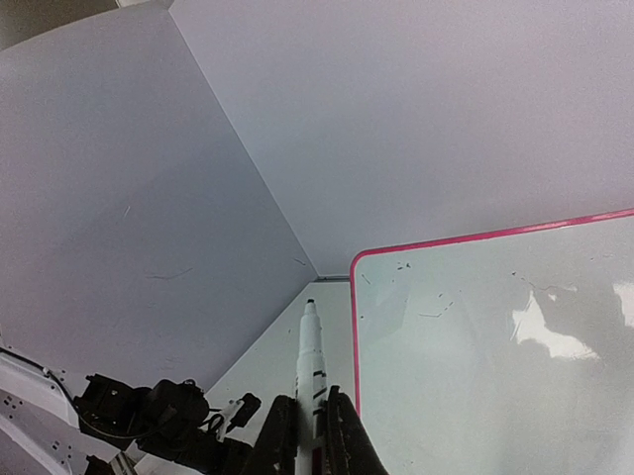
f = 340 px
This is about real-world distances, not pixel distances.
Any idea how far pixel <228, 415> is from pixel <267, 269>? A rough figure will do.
54 cm
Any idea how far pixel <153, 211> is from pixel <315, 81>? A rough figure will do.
47 cm
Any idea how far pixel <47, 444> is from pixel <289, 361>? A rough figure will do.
52 cm
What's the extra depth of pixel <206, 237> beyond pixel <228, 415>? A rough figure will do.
40 cm
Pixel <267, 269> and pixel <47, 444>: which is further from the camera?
pixel <267, 269>
